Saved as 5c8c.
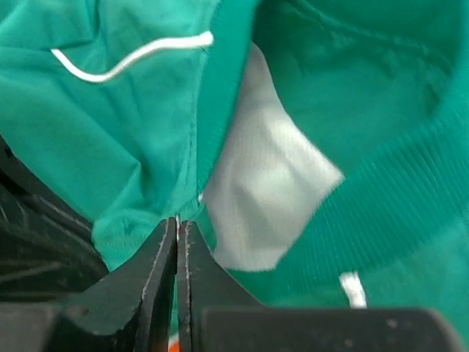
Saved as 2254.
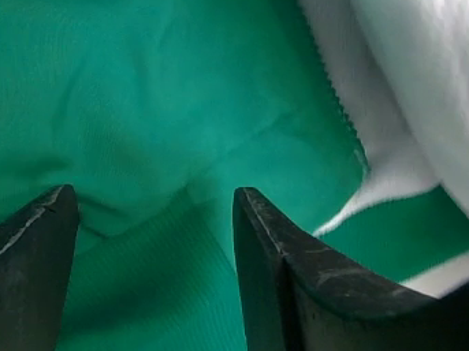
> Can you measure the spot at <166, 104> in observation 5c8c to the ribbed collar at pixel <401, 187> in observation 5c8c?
0.123 metres
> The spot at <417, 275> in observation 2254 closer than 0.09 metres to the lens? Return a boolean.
False
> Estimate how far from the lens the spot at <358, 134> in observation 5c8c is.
0.217 metres
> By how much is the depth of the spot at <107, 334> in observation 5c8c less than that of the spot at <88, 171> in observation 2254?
0.107 metres
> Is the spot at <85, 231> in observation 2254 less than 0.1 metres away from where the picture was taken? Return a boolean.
False
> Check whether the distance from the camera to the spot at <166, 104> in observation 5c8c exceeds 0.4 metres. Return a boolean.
False
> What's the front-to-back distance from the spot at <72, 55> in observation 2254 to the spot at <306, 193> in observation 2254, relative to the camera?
0.045 metres
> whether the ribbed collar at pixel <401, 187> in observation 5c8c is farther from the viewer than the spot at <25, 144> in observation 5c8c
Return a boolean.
False
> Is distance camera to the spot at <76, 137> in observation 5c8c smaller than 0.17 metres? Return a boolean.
False
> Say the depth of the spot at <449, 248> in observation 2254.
0.215 metres
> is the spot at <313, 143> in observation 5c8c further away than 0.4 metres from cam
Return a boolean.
False
